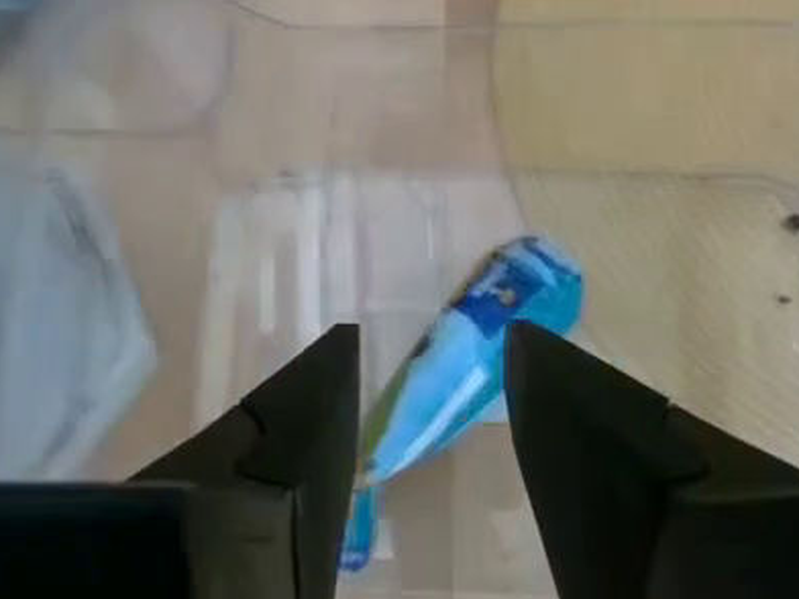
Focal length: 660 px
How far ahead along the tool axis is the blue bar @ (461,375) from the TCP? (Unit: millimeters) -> 83 millimeters or so.
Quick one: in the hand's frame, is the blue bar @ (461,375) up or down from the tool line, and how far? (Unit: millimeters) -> The gripper should go 55 millimeters down.
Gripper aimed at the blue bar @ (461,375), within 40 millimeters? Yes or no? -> No
